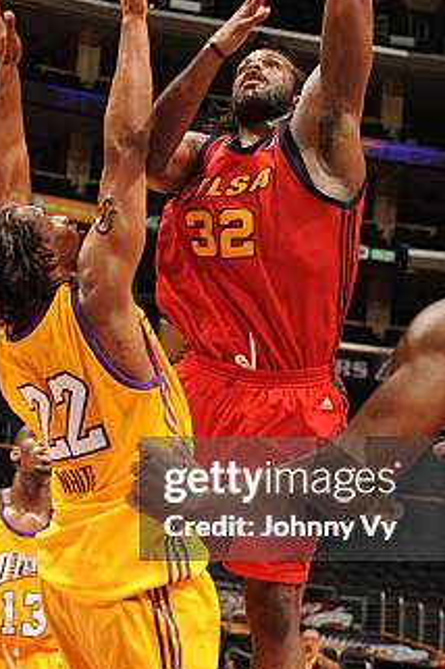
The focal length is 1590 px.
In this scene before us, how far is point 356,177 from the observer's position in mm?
5821

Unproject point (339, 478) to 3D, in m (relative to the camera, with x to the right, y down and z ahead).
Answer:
(0.25, 0.31, 3.43)

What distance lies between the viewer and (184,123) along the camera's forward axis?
224 inches

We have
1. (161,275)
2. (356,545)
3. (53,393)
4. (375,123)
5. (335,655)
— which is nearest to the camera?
(356,545)

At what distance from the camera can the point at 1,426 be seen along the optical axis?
2583 centimetres

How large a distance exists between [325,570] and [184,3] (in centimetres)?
1085

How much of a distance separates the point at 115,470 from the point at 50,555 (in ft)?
1.10

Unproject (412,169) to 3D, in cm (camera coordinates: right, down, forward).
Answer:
(370, -321, 3087)

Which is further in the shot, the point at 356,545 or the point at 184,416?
the point at 184,416

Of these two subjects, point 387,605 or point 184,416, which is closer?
point 184,416

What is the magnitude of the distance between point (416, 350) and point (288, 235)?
2.48 metres

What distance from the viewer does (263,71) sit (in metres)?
6.09

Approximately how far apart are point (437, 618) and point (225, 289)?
1754cm

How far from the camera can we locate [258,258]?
579 cm

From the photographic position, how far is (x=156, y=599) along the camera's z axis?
4747 mm

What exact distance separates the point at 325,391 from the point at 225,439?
0.50m

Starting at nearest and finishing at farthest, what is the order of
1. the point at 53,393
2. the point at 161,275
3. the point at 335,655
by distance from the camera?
1. the point at 53,393
2. the point at 161,275
3. the point at 335,655

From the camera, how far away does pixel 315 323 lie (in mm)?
5842

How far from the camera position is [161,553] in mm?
4735

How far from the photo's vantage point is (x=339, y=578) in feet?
79.4

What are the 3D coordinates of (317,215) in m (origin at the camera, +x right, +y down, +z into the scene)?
(0.34, -0.44, 5.80)

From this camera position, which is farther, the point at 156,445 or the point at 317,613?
the point at 317,613

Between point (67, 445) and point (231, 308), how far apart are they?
3.75 feet
